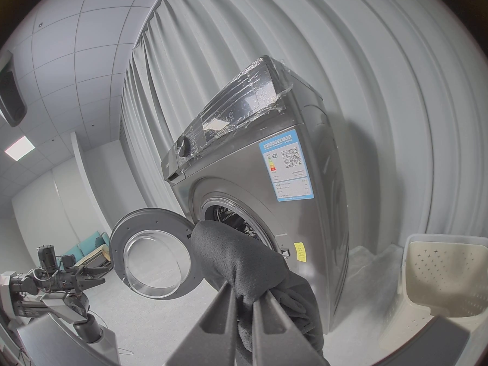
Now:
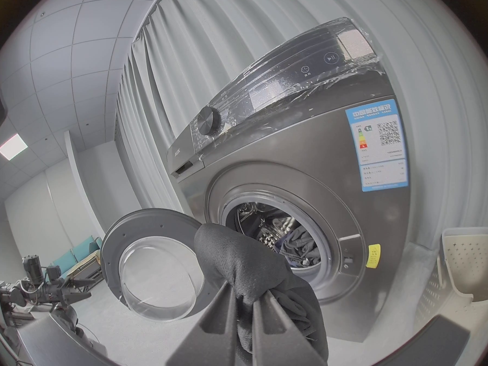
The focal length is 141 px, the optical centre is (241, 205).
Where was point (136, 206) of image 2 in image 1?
[140, 203]
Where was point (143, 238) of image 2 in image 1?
[142, 231]
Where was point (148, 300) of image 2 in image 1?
[146, 282]
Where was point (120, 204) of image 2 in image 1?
[126, 201]
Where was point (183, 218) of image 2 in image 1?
[174, 216]
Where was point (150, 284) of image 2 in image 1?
[147, 268]
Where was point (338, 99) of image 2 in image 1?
[253, 136]
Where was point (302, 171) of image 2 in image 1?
[240, 186]
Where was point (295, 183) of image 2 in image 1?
[239, 193]
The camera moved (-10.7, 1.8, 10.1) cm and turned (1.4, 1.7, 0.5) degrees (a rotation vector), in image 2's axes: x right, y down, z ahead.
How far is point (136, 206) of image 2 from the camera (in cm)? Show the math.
Match in image 1: (140, 203)
Lens distortion: too large to triangulate
Estimated depth ~ 327.9 cm
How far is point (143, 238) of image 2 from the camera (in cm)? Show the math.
Match in image 1: (142, 231)
Lens distortion: too large to triangulate
Estimated depth ~ 38.4 cm
